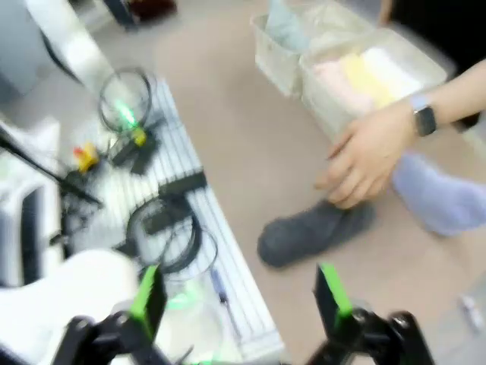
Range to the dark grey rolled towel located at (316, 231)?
About 43.0 centimeters.
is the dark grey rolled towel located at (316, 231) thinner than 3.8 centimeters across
No.
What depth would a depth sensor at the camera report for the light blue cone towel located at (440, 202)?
About 36.7 centimeters.
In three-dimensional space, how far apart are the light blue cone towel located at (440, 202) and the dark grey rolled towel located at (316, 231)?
About 21.8 centimeters.
